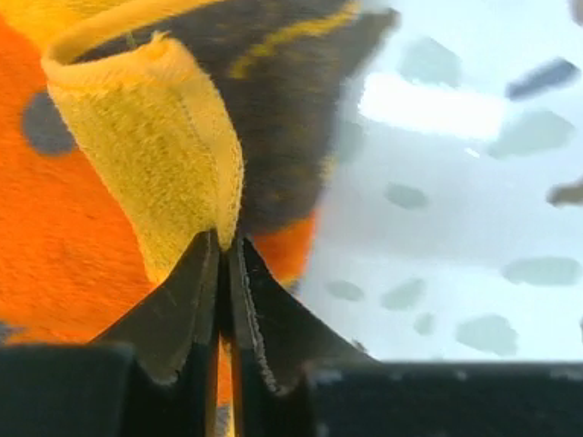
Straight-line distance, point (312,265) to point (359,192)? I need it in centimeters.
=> Around 2.8 cm.
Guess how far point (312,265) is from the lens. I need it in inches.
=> Around 7.1 in.
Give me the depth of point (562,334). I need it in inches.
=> Around 7.6 in.
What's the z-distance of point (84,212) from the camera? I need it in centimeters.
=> Around 17.0 cm.
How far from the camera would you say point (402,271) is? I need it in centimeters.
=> Around 18.1 cm.
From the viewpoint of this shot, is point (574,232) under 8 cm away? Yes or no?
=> No.
